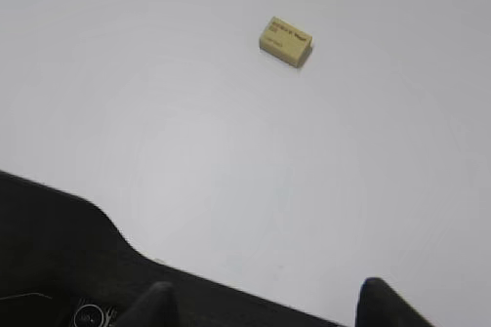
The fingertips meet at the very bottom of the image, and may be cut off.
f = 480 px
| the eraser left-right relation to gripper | right |
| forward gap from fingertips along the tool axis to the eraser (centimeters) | 25 |
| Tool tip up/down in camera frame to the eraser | up |
